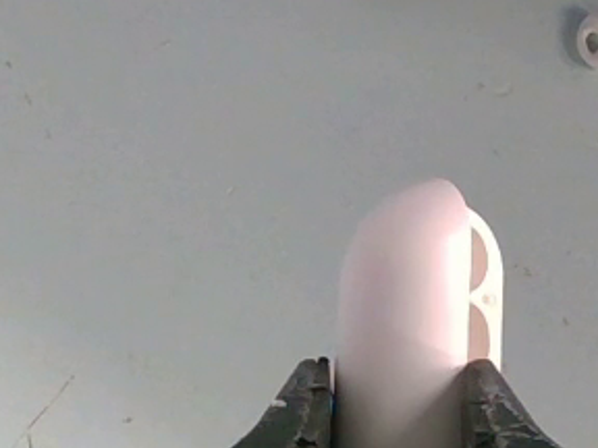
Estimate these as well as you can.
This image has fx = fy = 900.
From the viewpoint of this photo, pixel [391, 274] is fourteen centimetres away.
From the viewpoint of this photo, pixel [82, 241] is thirty-five centimetres away.
From the viewpoint of this photo, pixel [75, 212] is thirty-five centimetres away.
From the viewpoint of this photo, pixel [84, 81] is thirty-six centimetres away.
From the viewpoint of this photo, pixel [588, 32] is forty-one centimetres away.
